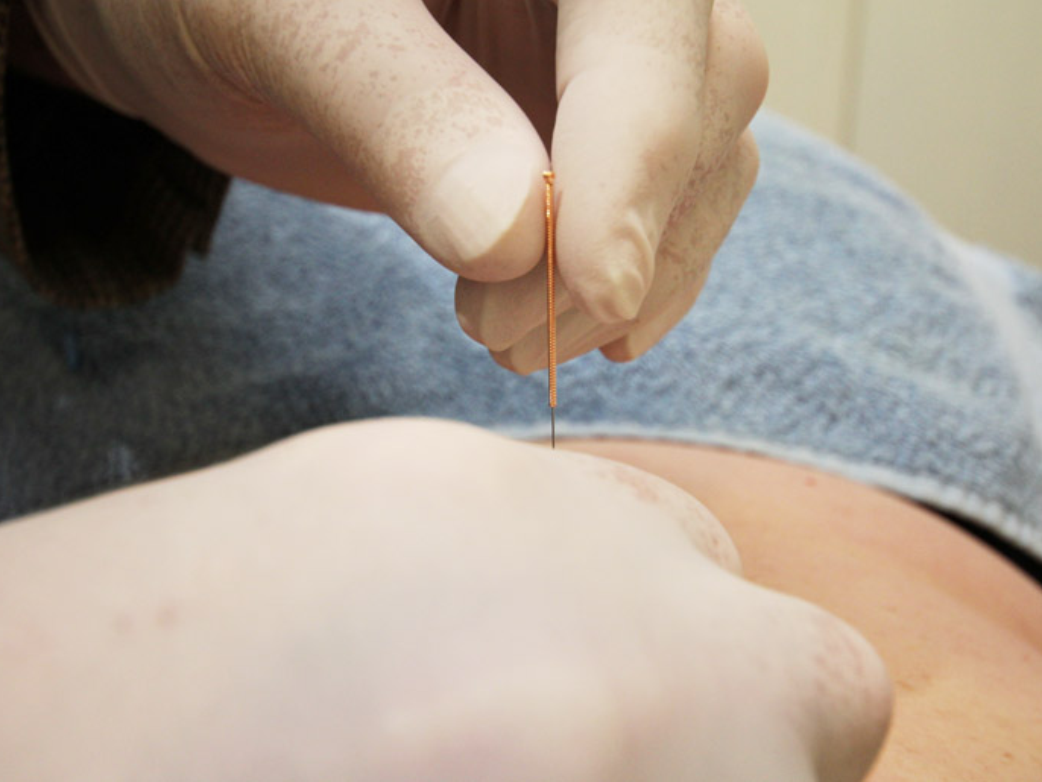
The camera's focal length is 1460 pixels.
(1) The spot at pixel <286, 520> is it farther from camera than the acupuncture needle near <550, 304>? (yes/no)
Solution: No.
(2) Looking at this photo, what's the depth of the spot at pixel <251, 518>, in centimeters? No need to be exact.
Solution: Roughly 16 cm.
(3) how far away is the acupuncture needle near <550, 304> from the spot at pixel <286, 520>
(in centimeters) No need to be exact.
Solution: About 6 cm.
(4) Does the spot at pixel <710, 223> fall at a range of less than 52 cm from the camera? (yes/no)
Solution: Yes.
